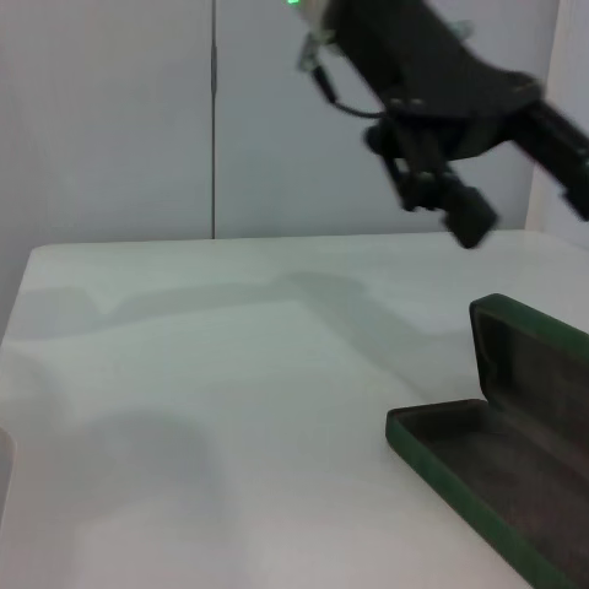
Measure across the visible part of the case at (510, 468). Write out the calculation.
True span ≈ 13.4 cm
Edges: (510, 298), (510, 563)
Span in the image = 563 − 298 = 265 px
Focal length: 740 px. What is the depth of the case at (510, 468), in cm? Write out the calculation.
Depth = focal length × true span ÷ span in the image = 740 × 13.4 ÷ 265 = 37.4 cm
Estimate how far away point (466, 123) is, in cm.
42.6
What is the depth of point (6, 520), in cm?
34.2
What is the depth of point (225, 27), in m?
0.743
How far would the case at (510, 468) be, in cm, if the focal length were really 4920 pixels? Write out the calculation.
Depth = focal length × true span ÷ span in the image = 4920 × 13.4 ÷ 265 = 248.8 cm
